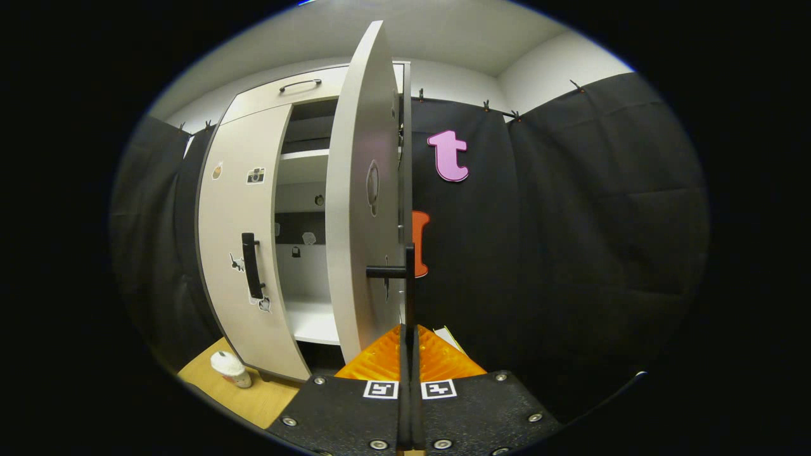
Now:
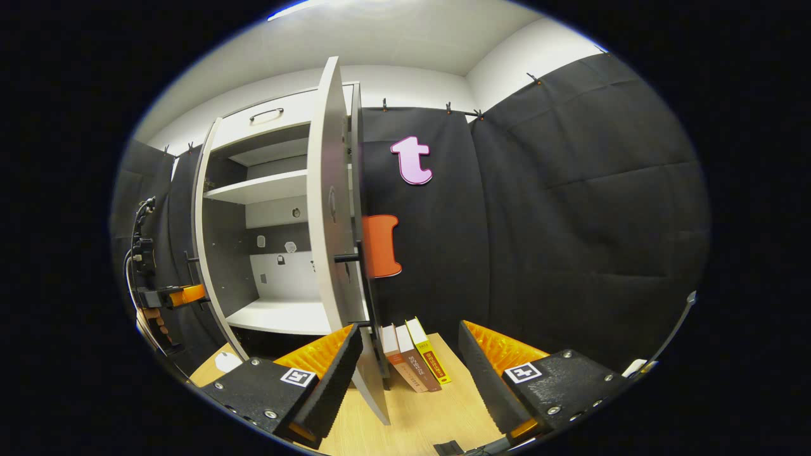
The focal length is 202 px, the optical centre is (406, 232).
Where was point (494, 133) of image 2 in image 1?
[532, 137]
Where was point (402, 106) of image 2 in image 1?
[438, 99]
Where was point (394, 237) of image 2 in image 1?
[424, 236]
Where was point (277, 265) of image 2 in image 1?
[292, 257]
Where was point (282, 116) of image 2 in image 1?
[318, 88]
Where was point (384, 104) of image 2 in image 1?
[420, 94]
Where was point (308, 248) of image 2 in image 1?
[323, 241]
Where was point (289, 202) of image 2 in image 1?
[312, 188]
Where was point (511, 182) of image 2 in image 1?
[548, 188]
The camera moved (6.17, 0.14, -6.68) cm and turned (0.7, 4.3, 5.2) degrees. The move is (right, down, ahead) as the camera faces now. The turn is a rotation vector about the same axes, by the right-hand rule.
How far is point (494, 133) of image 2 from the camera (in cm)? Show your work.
Same point in image 1: (532, 137)
Lens distortion: too large to triangulate
Depth by eye ≈ 90.0 cm
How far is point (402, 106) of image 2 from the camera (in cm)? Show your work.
Same point in image 1: (438, 99)
Lens distortion: too large to triangulate
Depth by eye ≈ 89.7 cm
